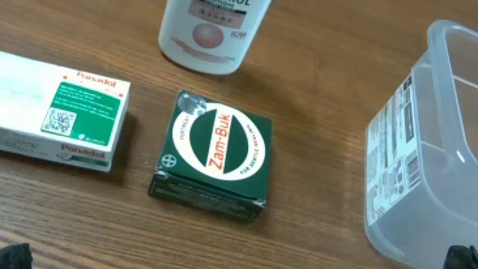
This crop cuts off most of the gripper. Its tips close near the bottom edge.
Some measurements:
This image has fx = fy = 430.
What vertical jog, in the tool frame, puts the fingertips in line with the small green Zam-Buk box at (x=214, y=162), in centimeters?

down: 5.2

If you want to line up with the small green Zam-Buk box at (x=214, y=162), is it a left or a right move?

left

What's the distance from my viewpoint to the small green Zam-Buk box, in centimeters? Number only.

23.2

